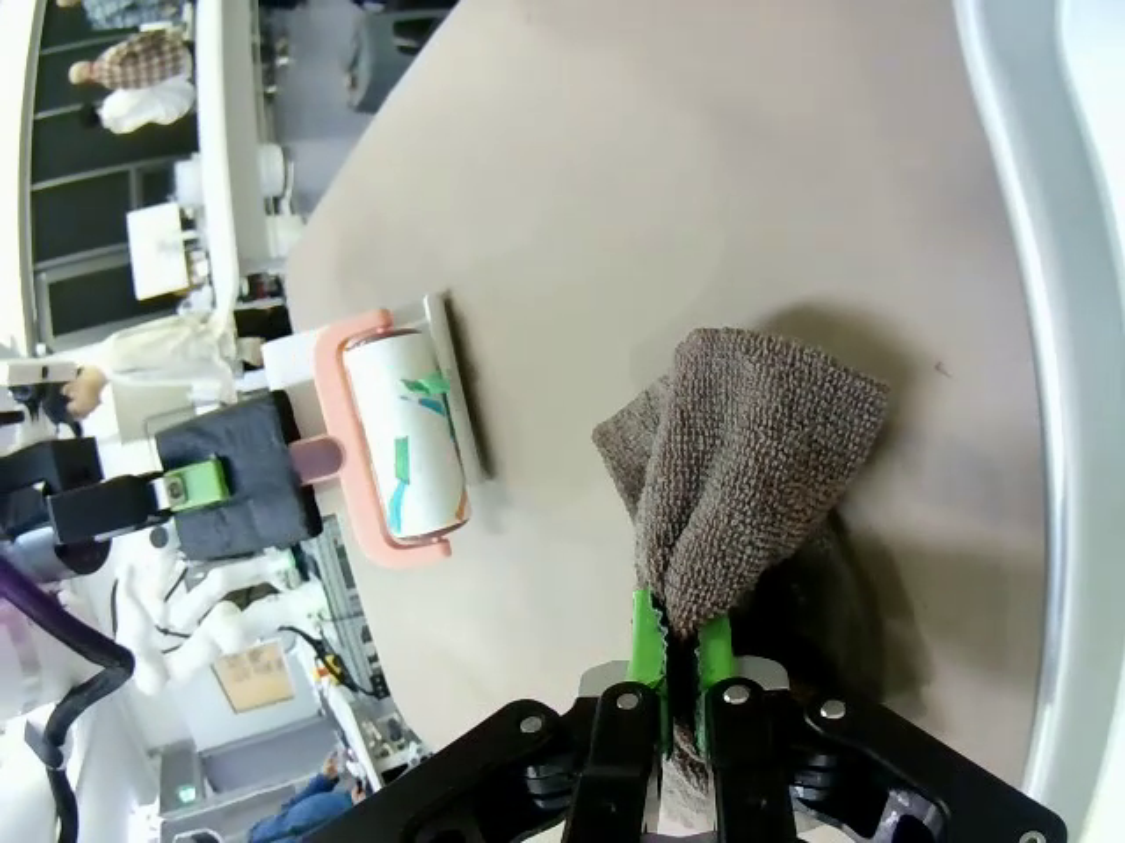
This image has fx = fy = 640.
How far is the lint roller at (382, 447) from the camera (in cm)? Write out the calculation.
True size ≈ 13.0 cm
Opposite edges: (355, 319), (408, 564)
Size in pixels = √((408 − 355)² + (564 − 319)²) = 251 px
Distance from the camera = focal length × true size ÷ size in pixels = 640 × 13.0 ÷ 251 = 33.1 cm
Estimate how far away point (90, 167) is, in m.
4.263
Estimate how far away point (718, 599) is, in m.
0.121
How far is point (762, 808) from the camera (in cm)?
6.9
